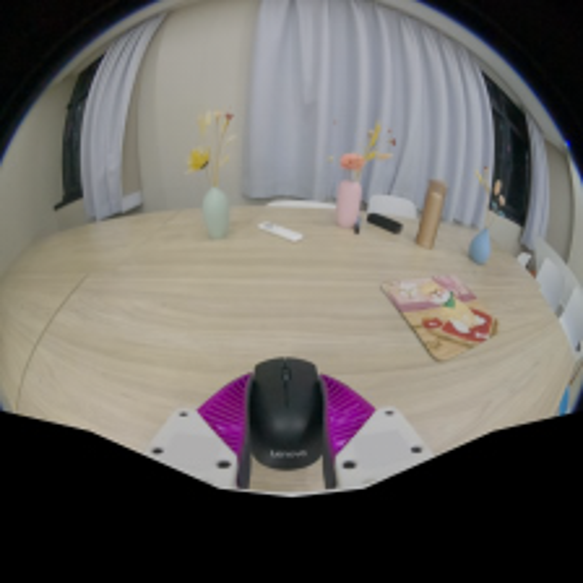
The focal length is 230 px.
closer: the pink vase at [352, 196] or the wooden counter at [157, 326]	the wooden counter
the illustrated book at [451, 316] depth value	35.5 centimetres
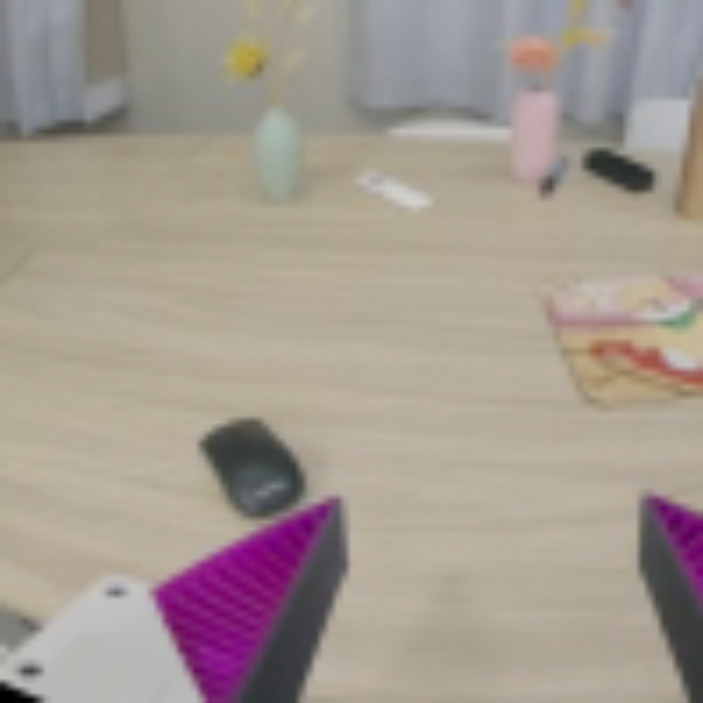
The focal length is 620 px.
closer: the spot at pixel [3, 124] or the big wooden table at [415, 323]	the big wooden table at [415, 323]
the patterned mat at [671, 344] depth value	56.9 centimetres
